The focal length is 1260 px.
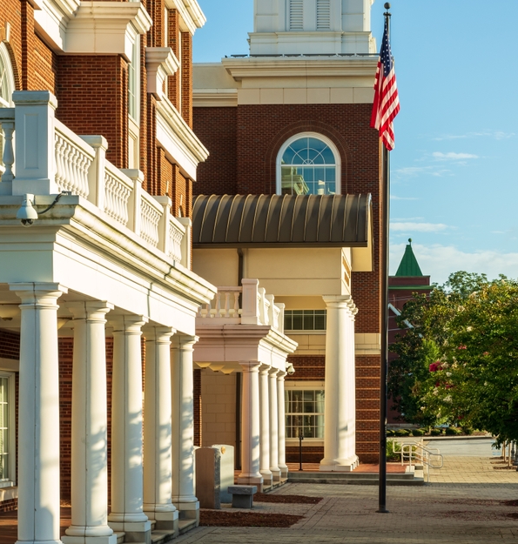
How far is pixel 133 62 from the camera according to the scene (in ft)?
84.8

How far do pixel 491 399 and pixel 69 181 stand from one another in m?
8.51

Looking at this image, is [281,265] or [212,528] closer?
[212,528]

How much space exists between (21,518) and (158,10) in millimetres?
17847

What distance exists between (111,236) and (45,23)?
26.5 ft

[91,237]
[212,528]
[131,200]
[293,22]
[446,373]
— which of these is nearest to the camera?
[91,237]

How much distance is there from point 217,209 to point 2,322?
19.9 m

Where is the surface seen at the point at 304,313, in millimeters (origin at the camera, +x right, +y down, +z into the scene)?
(1626, 1500, 45172)

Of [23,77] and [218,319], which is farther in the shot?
[218,319]

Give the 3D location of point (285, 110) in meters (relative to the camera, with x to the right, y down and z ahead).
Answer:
(0.99, -5.89, 46.01)

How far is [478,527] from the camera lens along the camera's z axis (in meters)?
23.2

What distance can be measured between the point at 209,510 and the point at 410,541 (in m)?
6.60

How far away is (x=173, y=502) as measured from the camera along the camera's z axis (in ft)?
73.3

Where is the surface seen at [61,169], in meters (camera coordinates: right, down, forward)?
(-2.16, -1.13, 13.87)

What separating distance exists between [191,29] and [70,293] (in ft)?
70.0

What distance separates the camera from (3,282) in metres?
13.4

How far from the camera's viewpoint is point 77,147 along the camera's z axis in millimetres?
14474

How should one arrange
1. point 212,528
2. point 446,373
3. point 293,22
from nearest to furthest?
point 212,528 < point 446,373 < point 293,22

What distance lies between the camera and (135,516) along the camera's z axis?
18.0m

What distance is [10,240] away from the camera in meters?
13.4

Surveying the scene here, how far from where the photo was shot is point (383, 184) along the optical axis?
28333 millimetres

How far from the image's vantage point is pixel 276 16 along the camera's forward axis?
5284cm

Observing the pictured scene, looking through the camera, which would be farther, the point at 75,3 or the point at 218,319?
the point at 218,319
